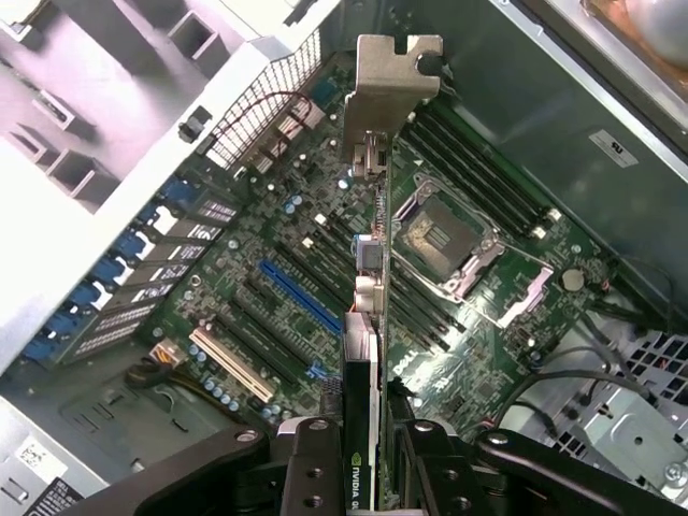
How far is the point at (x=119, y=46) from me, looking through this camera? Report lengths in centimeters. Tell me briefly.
33.6 cm or so.

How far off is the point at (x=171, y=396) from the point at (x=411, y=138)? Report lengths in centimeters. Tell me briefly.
Straight line: 28.5 cm.

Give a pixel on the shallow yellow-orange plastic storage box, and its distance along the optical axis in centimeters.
I'd need a view that shows the shallow yellow-orange plastic storage box, and this one doesn't.

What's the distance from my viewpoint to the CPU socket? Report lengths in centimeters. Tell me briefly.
Somewhere near 36.5 cm.

